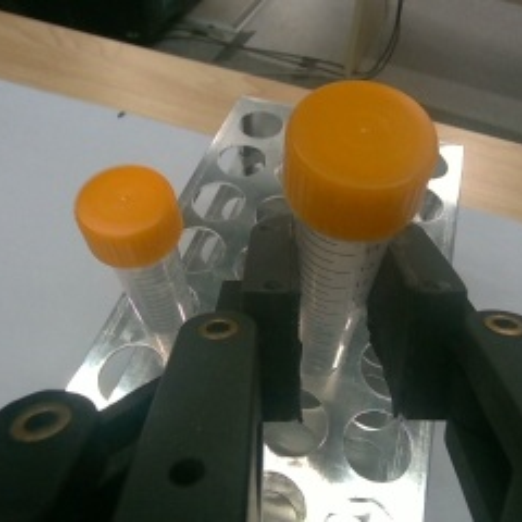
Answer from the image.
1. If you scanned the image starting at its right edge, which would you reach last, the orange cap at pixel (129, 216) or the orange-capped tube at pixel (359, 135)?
the orange cap
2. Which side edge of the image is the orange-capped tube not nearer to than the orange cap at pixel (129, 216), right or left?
left
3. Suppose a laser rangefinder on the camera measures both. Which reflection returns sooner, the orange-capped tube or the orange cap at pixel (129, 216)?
the orange-capped tube
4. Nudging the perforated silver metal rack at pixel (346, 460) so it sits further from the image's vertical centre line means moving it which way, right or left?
right
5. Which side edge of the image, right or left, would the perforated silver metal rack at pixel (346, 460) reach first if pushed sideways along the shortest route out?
right
